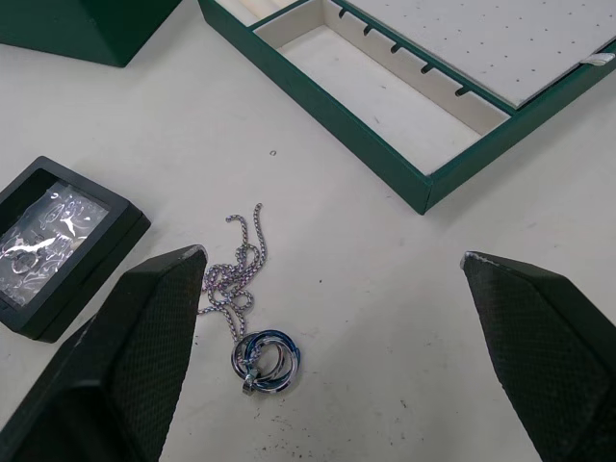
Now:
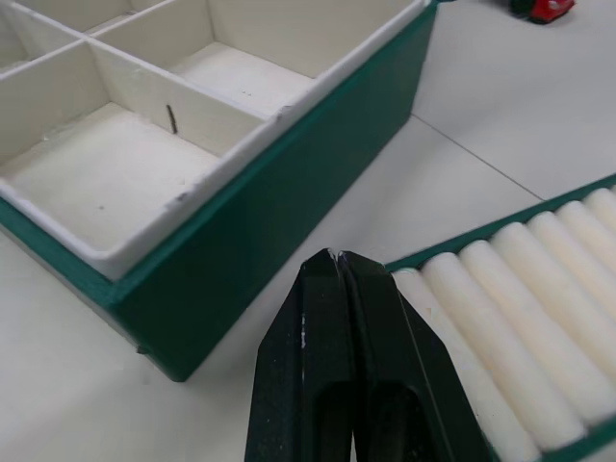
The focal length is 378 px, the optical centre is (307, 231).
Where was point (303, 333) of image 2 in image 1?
on the gripper
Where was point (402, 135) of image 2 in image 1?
out of view
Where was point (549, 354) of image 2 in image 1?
[281, 0]
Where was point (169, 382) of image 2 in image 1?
[117, 69]
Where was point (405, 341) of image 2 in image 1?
on the gripper
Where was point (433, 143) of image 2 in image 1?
out of view
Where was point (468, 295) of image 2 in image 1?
out of view
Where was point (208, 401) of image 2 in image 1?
[137, 70]
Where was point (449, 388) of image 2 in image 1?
on the gripper
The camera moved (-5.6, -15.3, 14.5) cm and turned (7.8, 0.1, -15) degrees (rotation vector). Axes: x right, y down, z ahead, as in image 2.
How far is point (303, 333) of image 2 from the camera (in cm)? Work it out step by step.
Same point in image 1: it moves with the camera, so can't triangulate
Depth ≈ 6.2 cm
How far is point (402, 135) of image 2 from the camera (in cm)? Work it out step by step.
Same point in image 1: out of view, so can't triangulate
Depth ≈ 19.6 cm
